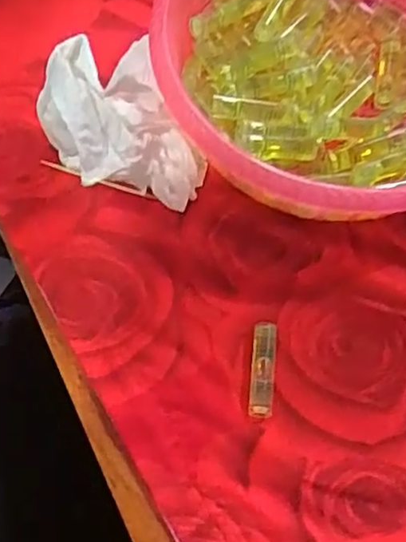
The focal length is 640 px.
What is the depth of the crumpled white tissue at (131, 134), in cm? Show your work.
Opposite edges: (83, 34), (160, 202)
Real span ≈ 8.2 cm
Apparent span = √((160 − 83)² + (202 − 34)²) = 185 px
Depth = focal length × real span / apparent span = 640 × 8.2 / 185 = 28.4 cm
